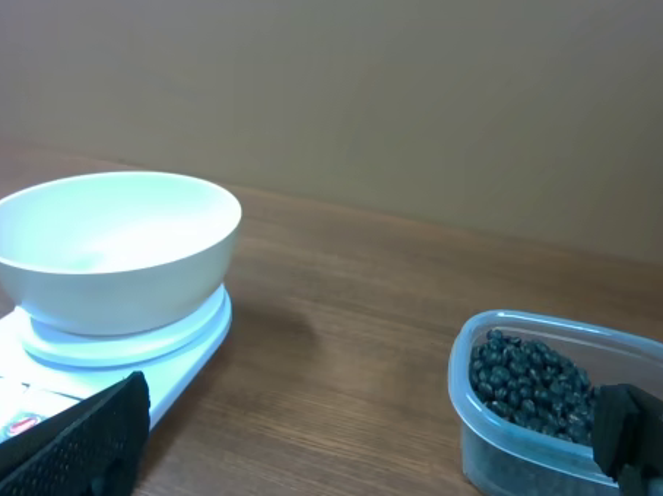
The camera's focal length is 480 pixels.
> How far does the scale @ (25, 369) sit from the gripper fingertips? Tell me briefly.
About 12 inches.
> How far does the round white smooth-sided bowl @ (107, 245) sit from the gripper fingertips? Tell me briefly.
About 15 inches.
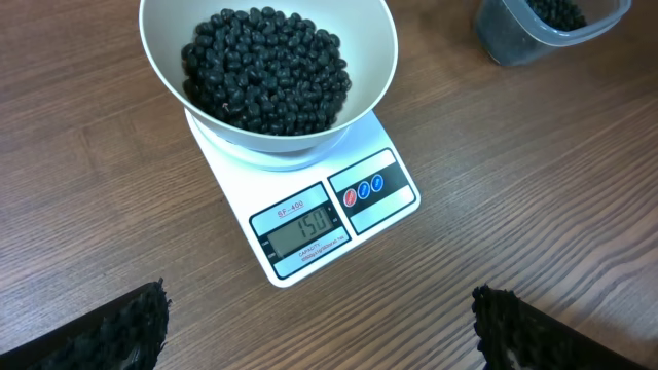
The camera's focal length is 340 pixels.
> How far does the scale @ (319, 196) sit from the gripper fingertips? Tell me briefly.
About 7 inches.
> How far does the round white smooth-sided bowl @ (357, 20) sit from the gripper fingertips? Tell me briefly.
About 10 inches.
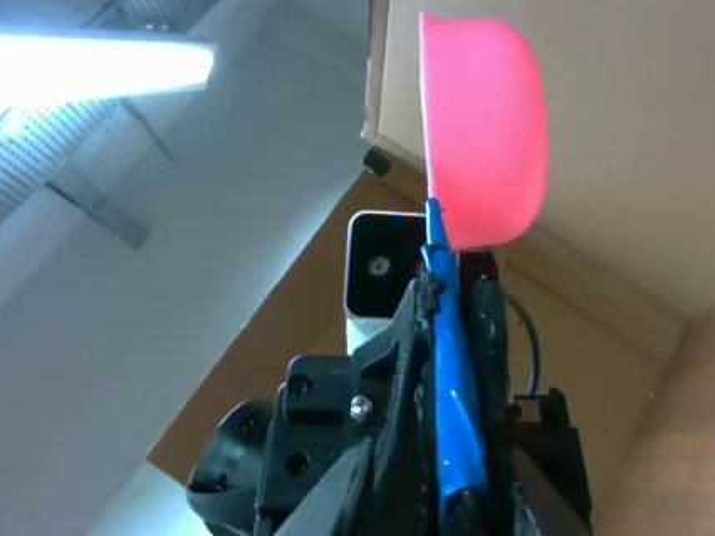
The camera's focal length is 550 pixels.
> How far does the pink scoop sit from the gripper fingertips? Tell me briefly.
About 4 inches.
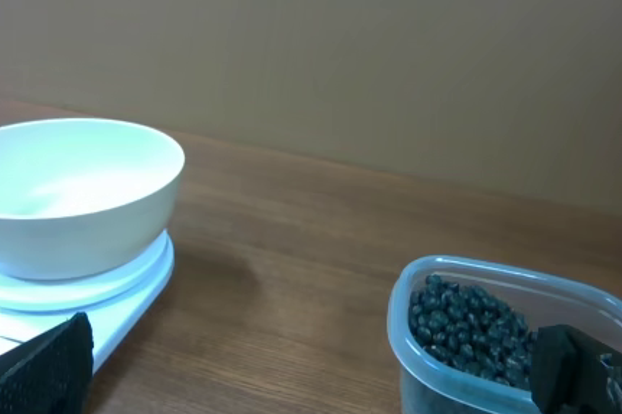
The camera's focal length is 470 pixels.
> How far does the round white smooth-sided bowl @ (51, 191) sit from the gripper fingertips? Tell me briefly.
About 15 inches.
